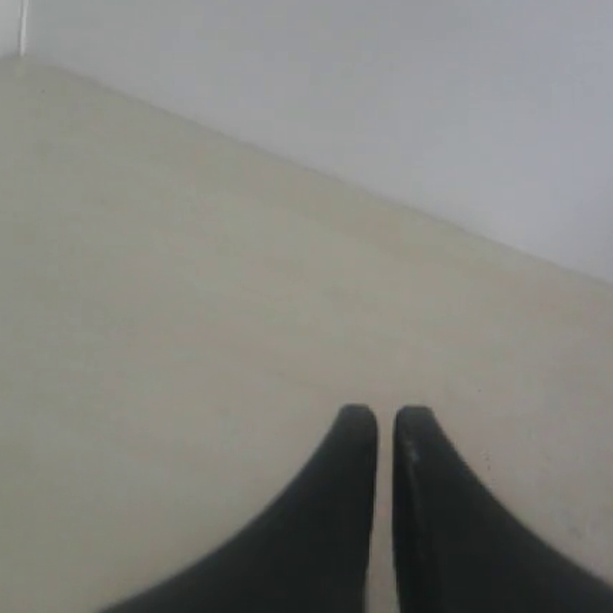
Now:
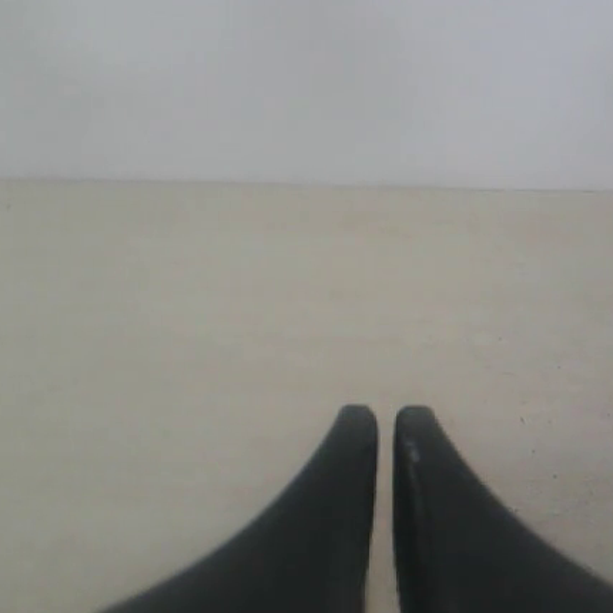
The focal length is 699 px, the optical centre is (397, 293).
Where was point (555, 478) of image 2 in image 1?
hidden
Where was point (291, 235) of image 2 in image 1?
[310, 219]
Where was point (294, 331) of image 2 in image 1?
[290, 312]
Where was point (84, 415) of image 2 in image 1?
[66, 323]
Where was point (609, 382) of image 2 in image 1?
[573, 464]
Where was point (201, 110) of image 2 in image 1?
[264, 69]
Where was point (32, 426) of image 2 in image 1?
[11, 316]
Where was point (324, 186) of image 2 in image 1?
[353, 182]
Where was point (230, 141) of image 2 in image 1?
[280, 108]
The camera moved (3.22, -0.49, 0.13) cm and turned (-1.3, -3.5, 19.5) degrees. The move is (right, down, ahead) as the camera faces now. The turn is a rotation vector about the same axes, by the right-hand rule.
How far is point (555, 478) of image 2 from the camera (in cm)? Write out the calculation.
Same point in image 1: hidden, so can't triangulate
Depth ≈ 35.1 cm
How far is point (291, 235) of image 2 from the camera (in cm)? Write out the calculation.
Same point in image 1: (310, 219)
Lens distortion: small
Without the rotation = (310, 219) rotated by (1.3, 3.5, -19.5) degrees = (330, 230)
Disparity in x = 330 - 291 = 39 px
Pixels from centre = 330 - 397 = -67 px
Depth = (focal length * move right - pixels from centre * move ahead) / disparity = (699 * 3.22 - (-67) * 0.13) / 39 = (2250.78 - (-8.71)) / 39 = 2259.49 / 39 = 57.9 cm
